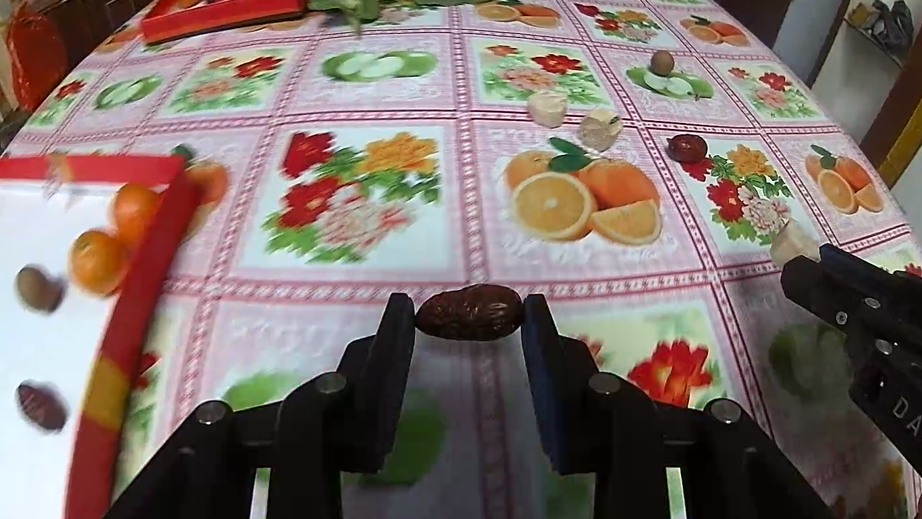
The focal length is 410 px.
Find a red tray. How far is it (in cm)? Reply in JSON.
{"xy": [137, 281], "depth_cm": 12.3}
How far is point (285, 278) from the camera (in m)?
0.157
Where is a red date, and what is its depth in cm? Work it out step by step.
Position in the image: (470, 314)
Edge pixels: (417, 312), (523, 312)
Apparent size = 523 - 417 = 106 px
Physical size ~ 3.0 cm
Distance from the camera = focal length * physical size / apparent size = 410 * 3.0 / 106 = 11.6 cm
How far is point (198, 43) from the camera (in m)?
0.305
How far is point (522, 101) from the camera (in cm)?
25.0
